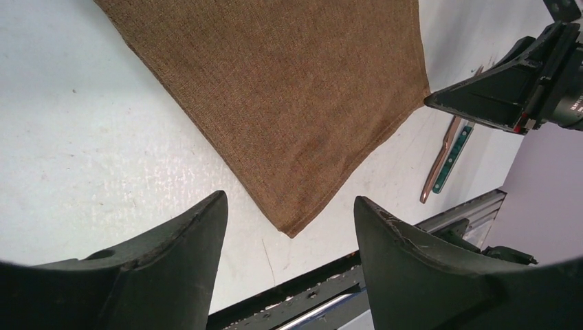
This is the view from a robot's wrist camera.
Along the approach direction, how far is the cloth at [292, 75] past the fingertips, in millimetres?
119 mm.
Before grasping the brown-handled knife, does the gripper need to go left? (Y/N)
N.
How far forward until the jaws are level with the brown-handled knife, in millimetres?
227 mm.
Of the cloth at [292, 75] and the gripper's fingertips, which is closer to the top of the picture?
The cloth at [292, 75].
